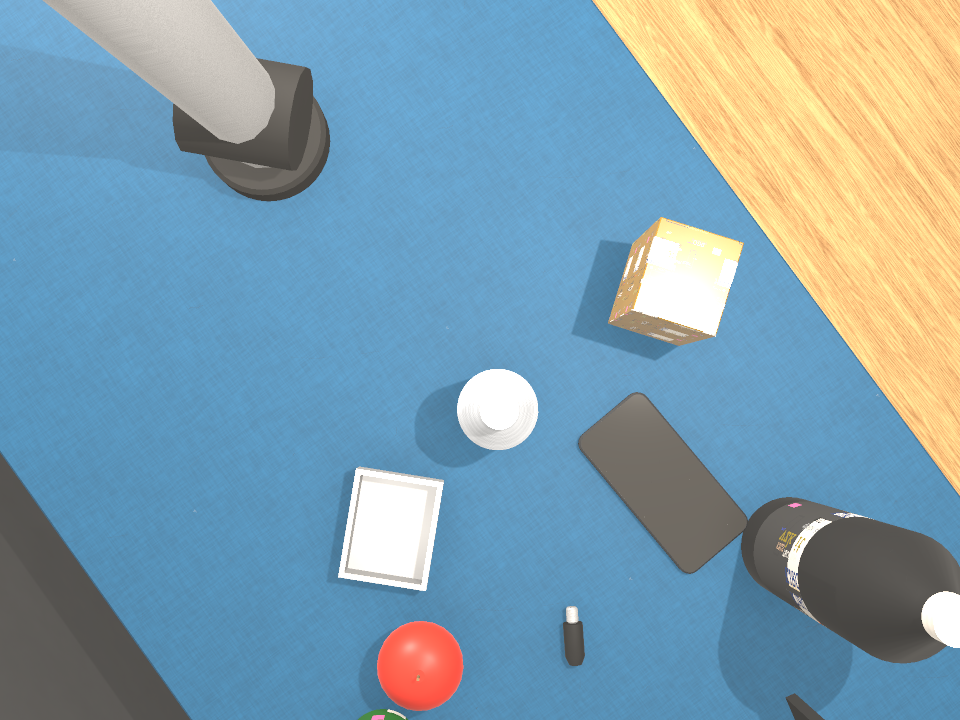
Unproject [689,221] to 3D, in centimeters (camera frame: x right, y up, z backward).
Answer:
(18.9, 12.5, -91.6)

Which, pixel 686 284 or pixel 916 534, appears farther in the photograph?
pixel 686 284

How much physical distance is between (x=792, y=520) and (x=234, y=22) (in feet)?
2.14

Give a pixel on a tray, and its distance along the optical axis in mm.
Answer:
[391,528], 899 mm

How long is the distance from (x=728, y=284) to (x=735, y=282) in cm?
14.4

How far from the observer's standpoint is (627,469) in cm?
89.8

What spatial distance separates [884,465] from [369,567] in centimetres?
47.0

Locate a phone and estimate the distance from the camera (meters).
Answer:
(663,482), 0.898 meters

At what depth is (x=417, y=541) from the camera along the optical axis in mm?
898

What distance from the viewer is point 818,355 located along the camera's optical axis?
91.3 centimetres

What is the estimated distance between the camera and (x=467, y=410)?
799 mm

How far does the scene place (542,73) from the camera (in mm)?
920

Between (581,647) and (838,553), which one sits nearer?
(838,553)

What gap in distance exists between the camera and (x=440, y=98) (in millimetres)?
918

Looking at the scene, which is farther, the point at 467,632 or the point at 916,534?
the point at 467,632

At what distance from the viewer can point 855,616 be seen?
660 mm

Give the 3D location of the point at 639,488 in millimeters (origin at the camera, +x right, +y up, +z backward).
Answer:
(141, -114, -898)

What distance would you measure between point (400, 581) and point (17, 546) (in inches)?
16.91

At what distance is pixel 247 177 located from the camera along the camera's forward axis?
0.88 metres
